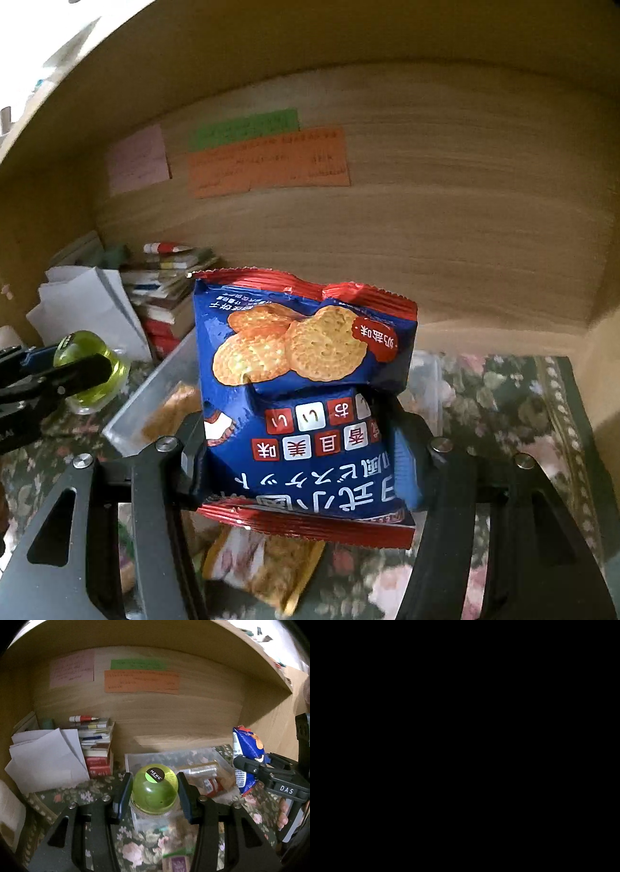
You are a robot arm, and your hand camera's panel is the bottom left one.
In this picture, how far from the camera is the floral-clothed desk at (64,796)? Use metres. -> The floral-clothed desk at (64,796) is at a depth of 0.179 metres.
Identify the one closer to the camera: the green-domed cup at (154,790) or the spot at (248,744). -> Between the green-domed cup at (154,790) and the spot at (248,744), the one closer to the camera is the green-domed cup at (154,790).
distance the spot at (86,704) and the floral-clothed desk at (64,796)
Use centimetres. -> The actual distance between the spot at (86,704) and the floral-clothed desk at (64,796) is close to 23.9 centimetres.
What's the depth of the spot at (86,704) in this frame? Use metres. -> The camera sees the spot at (86,704) at a depth of 0.271 metres.
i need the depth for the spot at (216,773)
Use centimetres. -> In camera coordinates, the spot at (216,773) has a depth of 24.7 centimetres.
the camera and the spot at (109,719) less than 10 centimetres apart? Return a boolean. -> false
